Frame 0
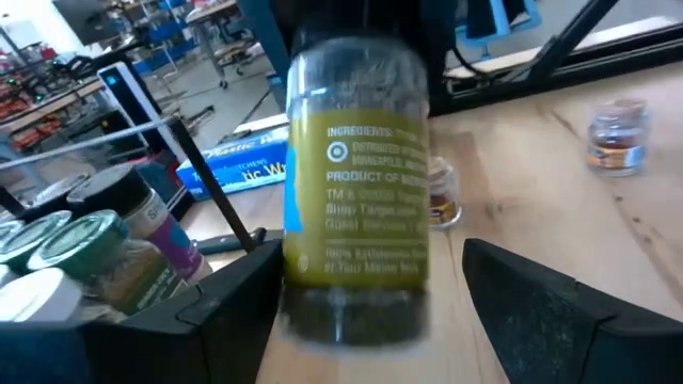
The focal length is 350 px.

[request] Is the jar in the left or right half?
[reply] right
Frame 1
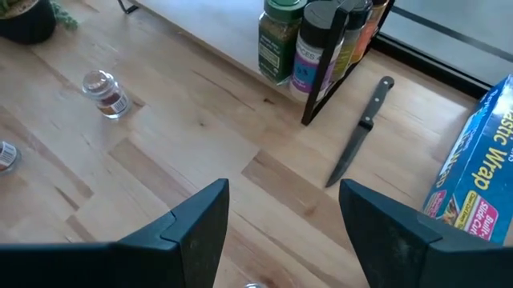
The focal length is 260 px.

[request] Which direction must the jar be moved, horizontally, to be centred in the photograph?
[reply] right
